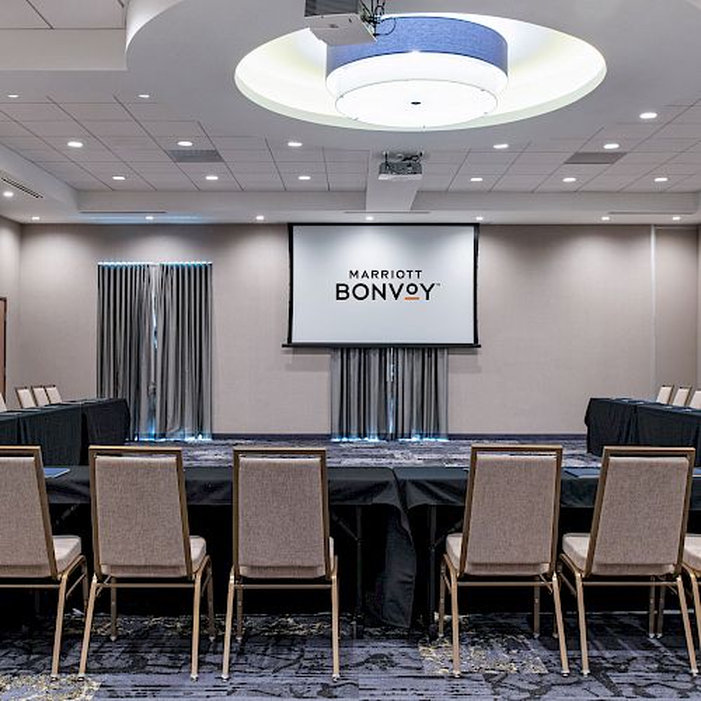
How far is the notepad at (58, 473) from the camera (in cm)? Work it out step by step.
Endpoints: (44, 472), (69, 472)
Real size ≈ 13.1 cm
Size in the image = 69 - 44 = 25 px
Focal length ≈ 750 px
Distance = focal length · real size / size in the image = 750 · 13.1 / 25 = 393.0 cm
